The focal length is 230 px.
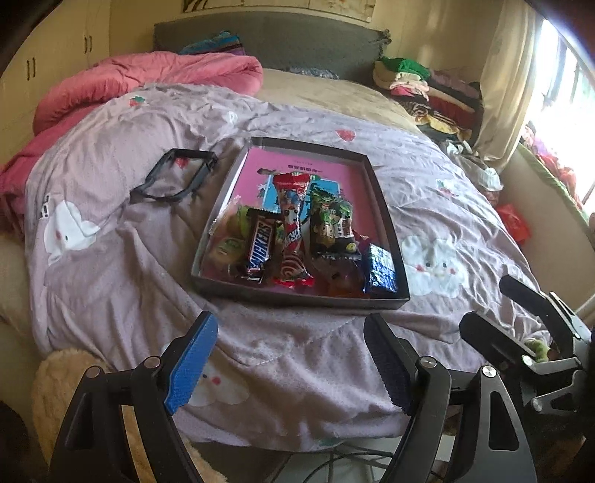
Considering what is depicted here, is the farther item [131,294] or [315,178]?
[315,178]

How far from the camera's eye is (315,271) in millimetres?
221

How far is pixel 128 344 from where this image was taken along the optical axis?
181mm

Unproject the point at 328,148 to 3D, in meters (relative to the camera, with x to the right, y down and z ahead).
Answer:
(0.068, -0.201, 0.399)

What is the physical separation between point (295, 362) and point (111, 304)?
8.40 inches

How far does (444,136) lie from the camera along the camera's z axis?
4.304 feet

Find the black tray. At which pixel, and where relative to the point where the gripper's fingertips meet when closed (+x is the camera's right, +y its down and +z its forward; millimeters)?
(298, 297), offset (5, 6, 82)

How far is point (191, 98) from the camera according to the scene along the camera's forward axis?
17.60 inches

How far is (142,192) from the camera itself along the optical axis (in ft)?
0.990

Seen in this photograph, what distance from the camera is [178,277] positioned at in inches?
8.88

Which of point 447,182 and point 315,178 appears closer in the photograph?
point 315,178

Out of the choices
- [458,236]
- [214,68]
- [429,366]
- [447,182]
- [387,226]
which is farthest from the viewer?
[214,68]

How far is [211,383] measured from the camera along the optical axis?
0.189 m

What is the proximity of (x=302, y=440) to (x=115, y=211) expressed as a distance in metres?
0.404

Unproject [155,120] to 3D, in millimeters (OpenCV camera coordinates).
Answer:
(-265, -258, 328)

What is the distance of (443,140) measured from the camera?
1.326 metres

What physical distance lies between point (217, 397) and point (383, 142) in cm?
66.7

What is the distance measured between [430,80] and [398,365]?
6.782 feet
